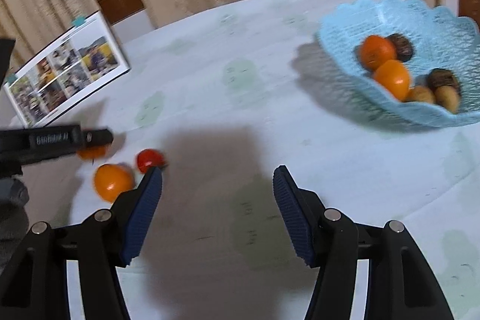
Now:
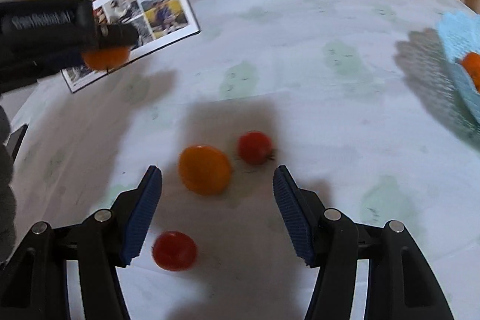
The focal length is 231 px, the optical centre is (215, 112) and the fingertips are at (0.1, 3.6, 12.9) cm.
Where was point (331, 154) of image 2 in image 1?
[212, 160]
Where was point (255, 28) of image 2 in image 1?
[173, 60]
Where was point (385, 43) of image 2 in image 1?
[287, 49]
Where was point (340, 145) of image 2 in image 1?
[220, 151]
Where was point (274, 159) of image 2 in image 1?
[166, 170]
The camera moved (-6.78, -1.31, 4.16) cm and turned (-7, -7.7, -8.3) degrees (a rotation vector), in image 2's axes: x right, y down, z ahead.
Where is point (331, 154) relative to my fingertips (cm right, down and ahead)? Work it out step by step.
Same point in image 1: (212, 160)
Lens distortion: too large to triangulate
Estimated depth ~ 15.5 cm
Right of the camera ~ 8.7 cm
Down from the camera ~ 3.1 cm
From the fingertips = (right, down, depth) - fingertips = (8.7, 3.1, 15.5) - (0.1, 3.6, 12.9) = (8.6, -0.5, 2.6) cm
If I closed now, would that point be between the fingertips? no
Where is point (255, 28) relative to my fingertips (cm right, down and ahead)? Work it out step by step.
Same point in image 1: (173, 60)
Lens distortion: too large to triangulate
Estimated depth ~ 33.2 cm
Right of the camera ~ 6.2 cm
Down from the camera ~ -12.8 cm
From the fingertips = (right, down, depth) - fingertips = (6.2, -12.8, 33.2) - (0.1, 3.6, 12.9) = (6.1, -16.4, 20.3) cm
If I closed now, would that point be between the fingertips? no
